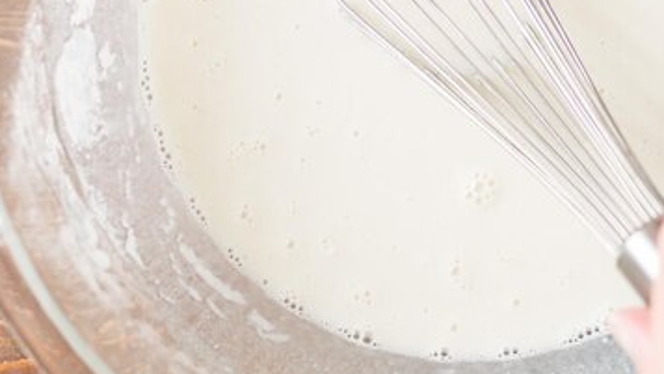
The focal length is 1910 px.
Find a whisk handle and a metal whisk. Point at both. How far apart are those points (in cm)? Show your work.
Whisk handle: pixel (640, 259), depth ≈ 43.1 cm
Metal whisk: pixel (480, 34), depth ≈ 52.4 cm
Offset in the image plane ≈ 6.2 cm
Depth offset = 52.4 − 43.1 = 9.3 cm
Total distance = √(offset in the image plane² + depth offset²) = √(6.2² + 9.3²) = 11.2 cm
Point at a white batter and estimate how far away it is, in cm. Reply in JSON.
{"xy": [371, 123], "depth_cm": 52.4}
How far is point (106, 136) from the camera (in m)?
0.53
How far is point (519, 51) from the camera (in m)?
0.52
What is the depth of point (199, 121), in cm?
53.2
